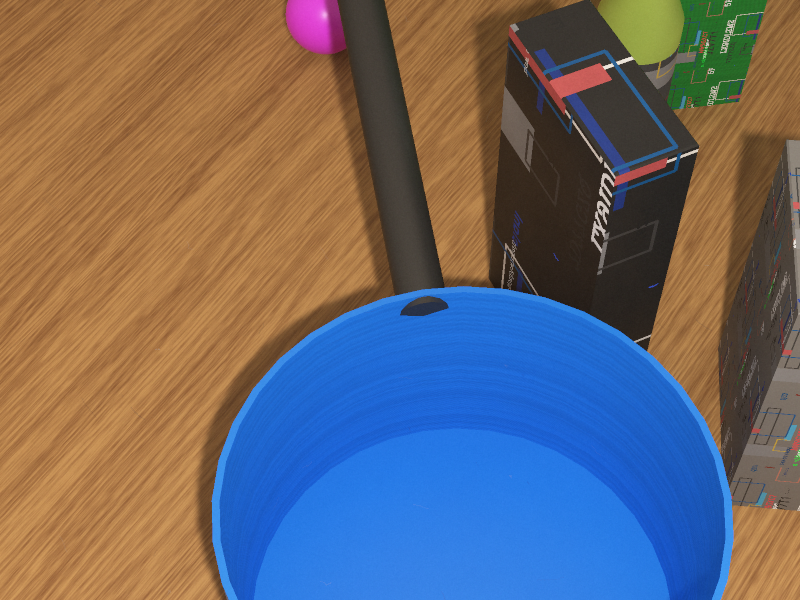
### Which is nearer to us in this shot, the box at [586, 173] or pixel [294, 334]? Answer in a sentence.
For the box at [586, 173] versus pixel [294, 334], closer to the camera is the box at [586, 173].

### Depth to pixel [601, 400], please. Answer in a sentence.
Measured from the camera, pixel [601, 400] is 65.0 cm away.

### Is pixel [350, 556] less than 51 cm out from the lens? (yes/no)
No

### From this vantage point, how far off is pixel [388, 95]? Answer in a sentence.
The camera sees pixel [388, 95] at a depth of 66.1 cm.

### I want to know how far the box at [586, 173] is from pixel [350, 556]. Answer in a sentence.
distance from the box at [586, 173] to pixel [350, 556] is roughly 21.0 cm

